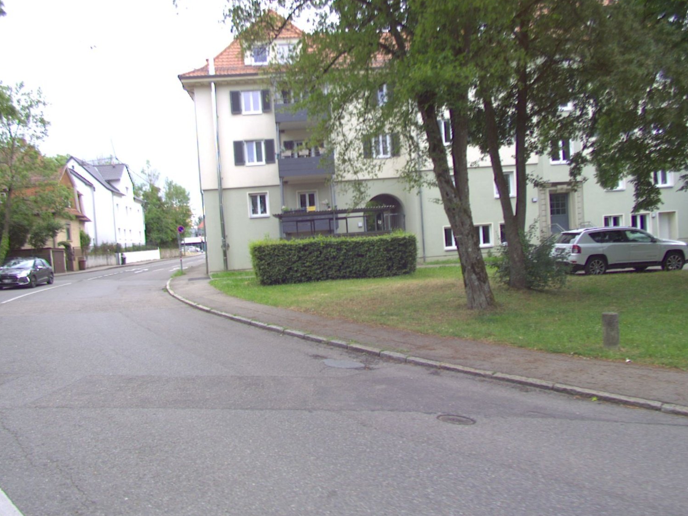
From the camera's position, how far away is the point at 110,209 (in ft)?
176

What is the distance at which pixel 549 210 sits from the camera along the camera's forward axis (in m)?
26.5

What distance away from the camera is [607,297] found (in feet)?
37.9

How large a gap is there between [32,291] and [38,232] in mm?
17600

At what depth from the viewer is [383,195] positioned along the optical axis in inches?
1098

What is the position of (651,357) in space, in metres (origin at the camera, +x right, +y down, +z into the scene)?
(4.09, 1.29, 6.38)

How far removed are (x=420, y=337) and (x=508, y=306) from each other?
10.2 feet

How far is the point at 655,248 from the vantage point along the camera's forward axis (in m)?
15.9

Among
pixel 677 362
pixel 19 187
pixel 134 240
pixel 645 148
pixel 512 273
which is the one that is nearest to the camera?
pixel 677 362

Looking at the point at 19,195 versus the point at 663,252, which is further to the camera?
the point at 19,195

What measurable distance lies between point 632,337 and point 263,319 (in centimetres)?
739

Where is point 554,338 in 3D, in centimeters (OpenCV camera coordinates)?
(341, 128, 771)

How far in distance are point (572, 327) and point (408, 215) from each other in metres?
19.4

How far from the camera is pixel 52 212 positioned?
112ft

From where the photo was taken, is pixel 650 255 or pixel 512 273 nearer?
pixel 512 273

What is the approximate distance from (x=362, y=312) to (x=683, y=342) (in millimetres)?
6165

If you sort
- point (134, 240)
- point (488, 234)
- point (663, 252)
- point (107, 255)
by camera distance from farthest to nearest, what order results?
point (134, 240)
point (107, 255)
point (488, 234)
point (663, 252)

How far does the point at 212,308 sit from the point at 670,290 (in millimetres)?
12284

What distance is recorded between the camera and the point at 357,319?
10346mm

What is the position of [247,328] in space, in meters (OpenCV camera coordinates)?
(-2.23, 1.59, 10.44)

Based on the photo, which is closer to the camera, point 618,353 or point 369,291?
point 618,353

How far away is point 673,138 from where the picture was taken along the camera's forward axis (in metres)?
14.1

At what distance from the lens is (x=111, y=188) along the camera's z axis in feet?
187
